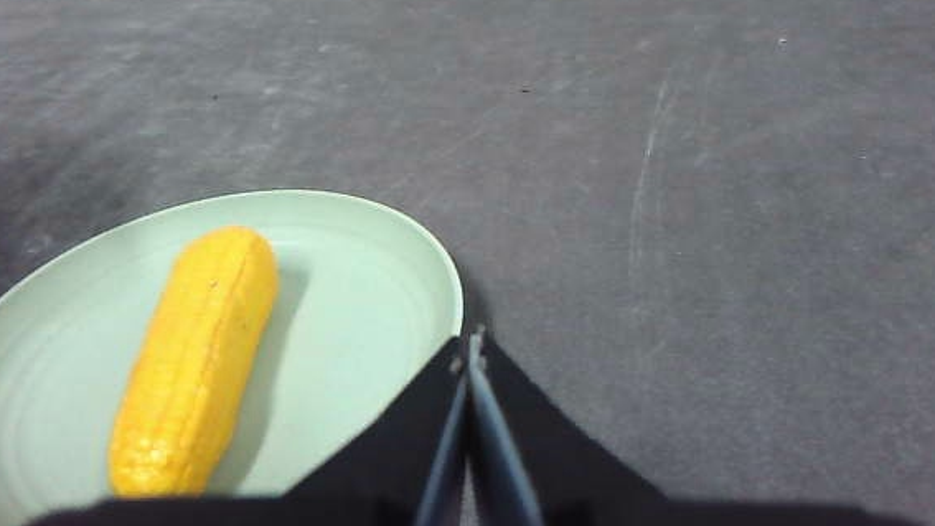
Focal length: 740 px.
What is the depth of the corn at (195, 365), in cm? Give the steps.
True size ≈ 3.8 cm
Opposite edges: (140, 348), (245, 382)
Apparent size = √((245 - 140)² + (382 - 348)²) = 110 px
Depth = focal length × true size / apparent size = 740 × 3.8 / 110 = 25.6 cm
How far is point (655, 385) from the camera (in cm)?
28.3
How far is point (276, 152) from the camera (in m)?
0.465
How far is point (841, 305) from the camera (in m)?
0.311
